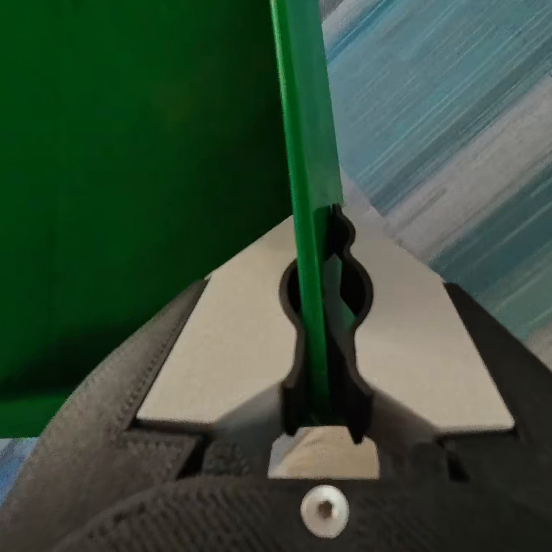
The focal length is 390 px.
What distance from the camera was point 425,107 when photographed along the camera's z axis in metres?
1.187

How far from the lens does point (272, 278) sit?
0.097 metres

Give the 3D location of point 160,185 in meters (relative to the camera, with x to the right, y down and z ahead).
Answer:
(-0.065, -0.054, 0.235)

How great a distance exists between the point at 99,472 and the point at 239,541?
2.5 centimetres

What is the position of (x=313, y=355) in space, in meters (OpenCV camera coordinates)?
(0.010, 0.019, 0.099)

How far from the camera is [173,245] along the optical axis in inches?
9.01

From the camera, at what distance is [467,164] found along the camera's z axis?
1.076 m

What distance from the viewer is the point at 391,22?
4.350ft

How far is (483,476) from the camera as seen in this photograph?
0.185ft

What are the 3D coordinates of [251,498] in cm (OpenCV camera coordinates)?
(-0.2, 2.8, 5.5)

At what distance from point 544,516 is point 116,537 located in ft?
0.179

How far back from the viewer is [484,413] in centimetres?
6.4

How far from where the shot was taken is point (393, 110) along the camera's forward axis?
125.3 centimetres

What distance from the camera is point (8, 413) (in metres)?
0.193
